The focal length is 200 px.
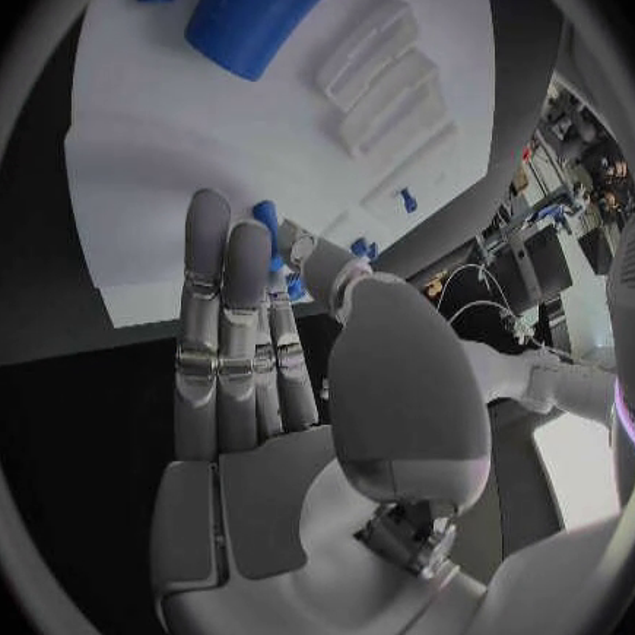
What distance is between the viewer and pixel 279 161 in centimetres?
11.4

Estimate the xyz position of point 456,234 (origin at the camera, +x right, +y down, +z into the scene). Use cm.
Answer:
(37.5, -17.9, 43.7)

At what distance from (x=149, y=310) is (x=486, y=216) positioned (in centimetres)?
73.4

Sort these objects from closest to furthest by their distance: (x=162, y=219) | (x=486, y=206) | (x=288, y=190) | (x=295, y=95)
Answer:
(x=295, y=95), (x=162, y=219), (x=288, y=190), (x=486, y=206)

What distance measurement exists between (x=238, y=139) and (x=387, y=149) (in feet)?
0.375

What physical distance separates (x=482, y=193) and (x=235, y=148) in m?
0.408

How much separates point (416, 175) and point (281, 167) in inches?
5.58

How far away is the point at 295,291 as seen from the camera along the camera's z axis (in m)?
0.285

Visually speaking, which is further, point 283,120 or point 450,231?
point 450,231

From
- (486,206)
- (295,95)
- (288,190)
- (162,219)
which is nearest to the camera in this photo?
(295,95)

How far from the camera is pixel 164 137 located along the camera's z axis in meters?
0.066

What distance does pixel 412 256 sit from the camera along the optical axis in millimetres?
468

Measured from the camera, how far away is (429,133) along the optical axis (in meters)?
0.123

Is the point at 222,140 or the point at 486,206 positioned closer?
the point at 222,140

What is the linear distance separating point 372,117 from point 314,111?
0.140 feet

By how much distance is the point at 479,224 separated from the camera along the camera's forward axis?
17.21 inches

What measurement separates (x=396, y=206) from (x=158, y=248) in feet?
0.817

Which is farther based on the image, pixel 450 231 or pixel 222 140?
pixel 450 231

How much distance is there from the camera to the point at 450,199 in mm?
245

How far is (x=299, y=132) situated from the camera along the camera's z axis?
10.1 centimetres

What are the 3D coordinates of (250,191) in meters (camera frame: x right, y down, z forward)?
(-0.048, -0.072, 0.126)

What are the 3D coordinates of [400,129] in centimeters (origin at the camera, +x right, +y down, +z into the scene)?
(6.3, -11.4, 11.5)

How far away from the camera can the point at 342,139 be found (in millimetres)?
114
